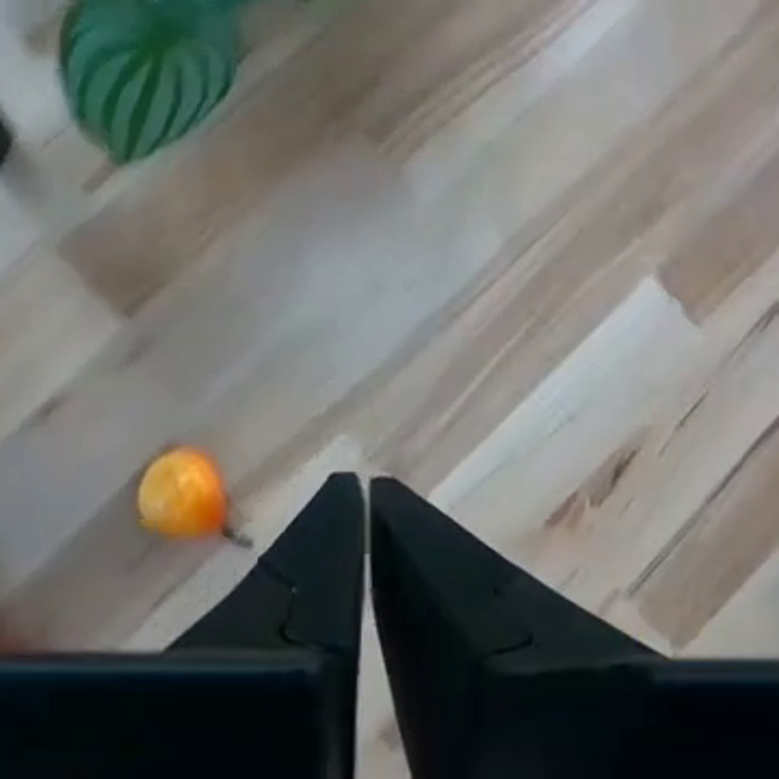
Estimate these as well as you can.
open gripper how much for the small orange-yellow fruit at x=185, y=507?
~1.2 inches
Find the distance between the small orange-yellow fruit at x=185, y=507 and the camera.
~9.8 inches
